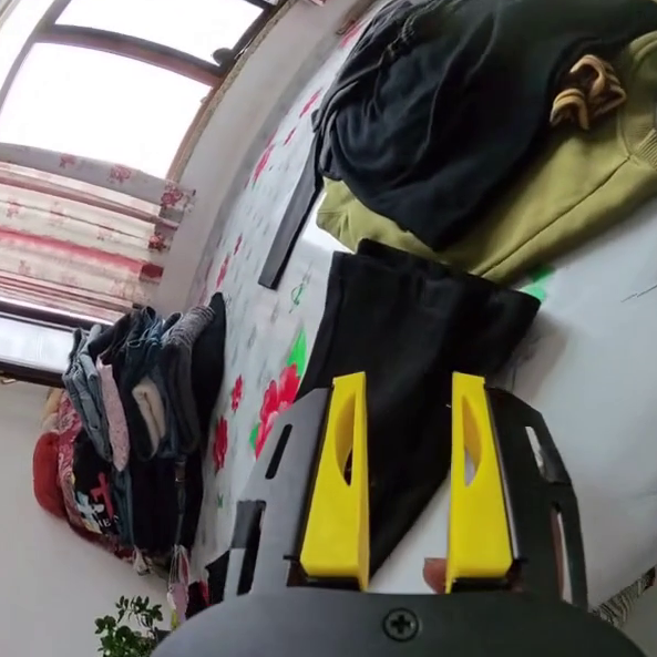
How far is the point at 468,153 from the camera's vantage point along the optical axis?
0.845 feet

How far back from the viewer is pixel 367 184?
37.3 cm

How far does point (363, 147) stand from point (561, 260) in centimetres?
30.8

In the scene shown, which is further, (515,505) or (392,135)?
(392,135)

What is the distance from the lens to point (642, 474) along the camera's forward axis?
96mm

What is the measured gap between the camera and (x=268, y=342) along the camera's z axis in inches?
24.34

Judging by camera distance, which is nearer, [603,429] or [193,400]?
[603,429]

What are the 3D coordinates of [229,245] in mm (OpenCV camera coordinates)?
(-463, -389, 1425)

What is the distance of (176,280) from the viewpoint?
1993mm

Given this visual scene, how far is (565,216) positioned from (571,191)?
25mm

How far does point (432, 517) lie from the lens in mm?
202

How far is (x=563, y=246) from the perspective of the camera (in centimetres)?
17.5

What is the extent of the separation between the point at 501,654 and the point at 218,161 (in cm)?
212.2

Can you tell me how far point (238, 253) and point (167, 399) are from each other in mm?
596

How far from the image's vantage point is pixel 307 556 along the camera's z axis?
0.056 meters

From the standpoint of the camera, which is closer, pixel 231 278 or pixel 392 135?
pixel 392 135

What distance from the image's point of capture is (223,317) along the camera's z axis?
1065mm

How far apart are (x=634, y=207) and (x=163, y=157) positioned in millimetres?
2215

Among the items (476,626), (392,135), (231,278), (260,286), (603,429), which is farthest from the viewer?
(231,278)

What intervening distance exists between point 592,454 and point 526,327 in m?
0.093

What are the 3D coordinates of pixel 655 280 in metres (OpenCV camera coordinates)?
(0.189, -0.040, 0.117)

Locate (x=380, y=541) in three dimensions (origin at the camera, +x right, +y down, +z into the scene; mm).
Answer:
(39, 181, 223)

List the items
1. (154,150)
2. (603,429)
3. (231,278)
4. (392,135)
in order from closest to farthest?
(603,429) → (392,135) → (231,278) → (154,150)
